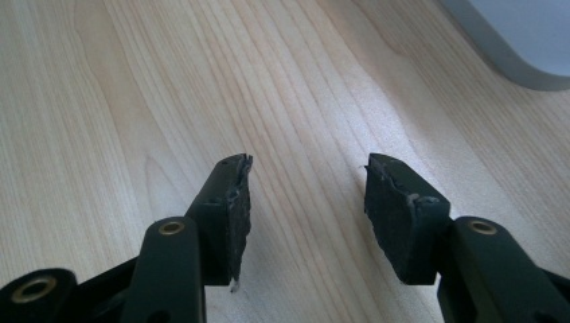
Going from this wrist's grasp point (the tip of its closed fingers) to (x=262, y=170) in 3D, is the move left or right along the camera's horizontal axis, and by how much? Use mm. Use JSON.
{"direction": "left", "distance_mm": 19}

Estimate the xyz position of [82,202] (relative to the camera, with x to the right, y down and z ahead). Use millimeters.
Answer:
(-103, 21, 148)

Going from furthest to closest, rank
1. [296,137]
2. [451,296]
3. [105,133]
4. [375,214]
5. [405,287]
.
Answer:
[105,133] → [296,137] → [405,287] → [375,214] → [451,296]

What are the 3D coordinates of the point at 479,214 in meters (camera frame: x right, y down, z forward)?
(0.076, 0.021, 0.113)

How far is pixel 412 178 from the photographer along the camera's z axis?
80mm

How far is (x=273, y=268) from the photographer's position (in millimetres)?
124

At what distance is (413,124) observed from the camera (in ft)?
0.408

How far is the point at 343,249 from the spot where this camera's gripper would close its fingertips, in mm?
34

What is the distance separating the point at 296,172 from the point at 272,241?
0.031 metres

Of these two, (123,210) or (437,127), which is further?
(123,210)

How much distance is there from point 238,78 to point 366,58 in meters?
0.062

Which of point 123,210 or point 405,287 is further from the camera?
point 123,210

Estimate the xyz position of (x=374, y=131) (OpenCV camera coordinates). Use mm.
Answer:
(39, -13, 127)

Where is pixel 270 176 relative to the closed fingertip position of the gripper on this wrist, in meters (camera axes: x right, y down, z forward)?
(-0.015, 0.001, 0.019)

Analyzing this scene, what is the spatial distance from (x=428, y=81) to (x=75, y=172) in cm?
17.9

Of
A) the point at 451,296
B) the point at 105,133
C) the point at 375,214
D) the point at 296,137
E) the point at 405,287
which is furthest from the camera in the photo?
the point at 105,133

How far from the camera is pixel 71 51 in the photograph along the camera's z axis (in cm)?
17.0

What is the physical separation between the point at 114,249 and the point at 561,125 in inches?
7.86

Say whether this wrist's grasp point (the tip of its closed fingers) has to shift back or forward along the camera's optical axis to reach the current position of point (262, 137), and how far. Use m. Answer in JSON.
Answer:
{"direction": "forward", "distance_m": 0.024}

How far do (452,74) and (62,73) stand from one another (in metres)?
0.206

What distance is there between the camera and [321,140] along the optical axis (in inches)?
5.14

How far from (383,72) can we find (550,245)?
0.302 feet

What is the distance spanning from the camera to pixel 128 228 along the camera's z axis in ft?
0.460

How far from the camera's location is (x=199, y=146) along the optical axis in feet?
0.464

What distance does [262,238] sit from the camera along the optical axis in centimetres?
12.7

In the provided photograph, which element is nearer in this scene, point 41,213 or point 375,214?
point 375,214

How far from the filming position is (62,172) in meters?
0.154
